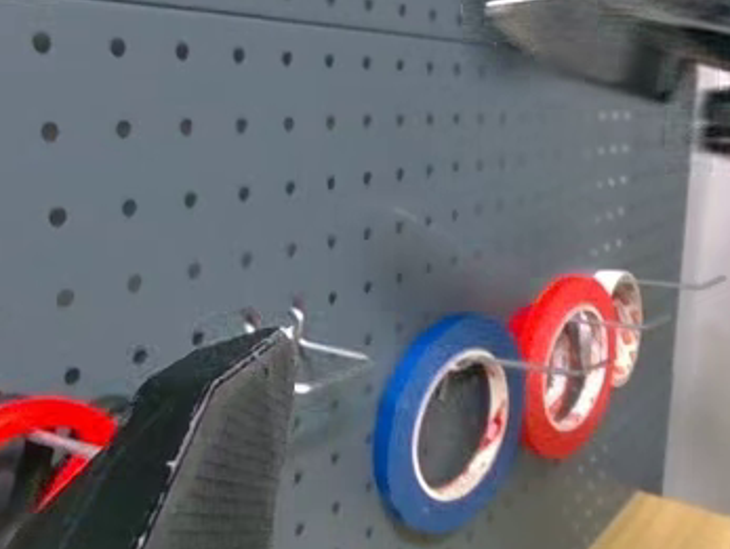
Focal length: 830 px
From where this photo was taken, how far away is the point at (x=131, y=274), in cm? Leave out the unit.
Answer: 26
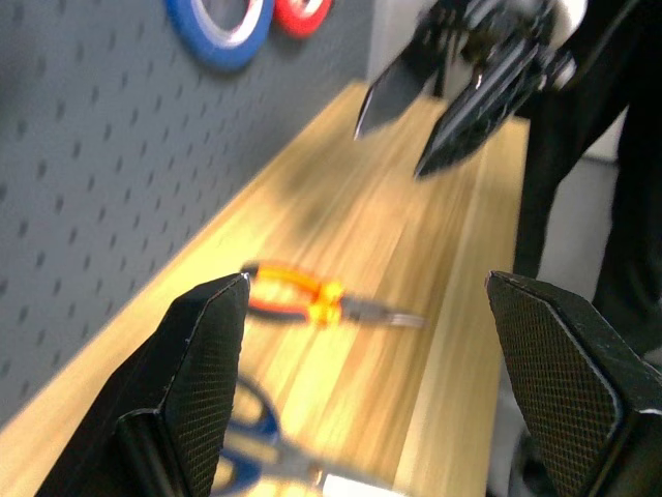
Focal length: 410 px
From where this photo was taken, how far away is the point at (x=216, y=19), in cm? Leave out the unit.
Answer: 29
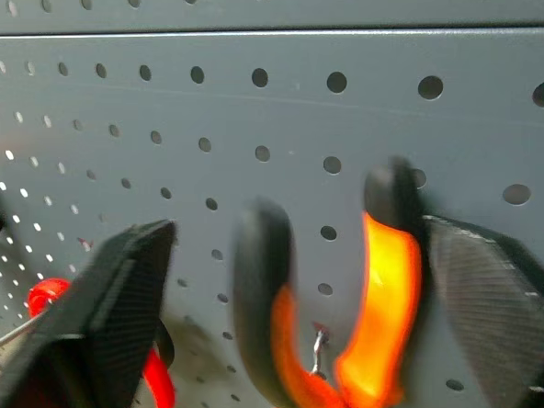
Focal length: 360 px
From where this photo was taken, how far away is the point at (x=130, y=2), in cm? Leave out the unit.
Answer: 12
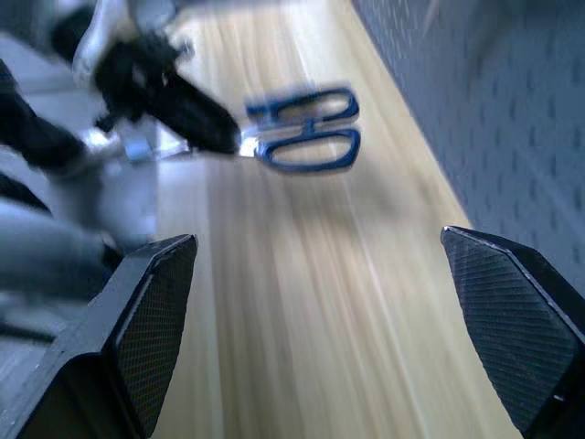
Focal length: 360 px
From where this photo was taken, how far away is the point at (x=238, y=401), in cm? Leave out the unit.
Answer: 26
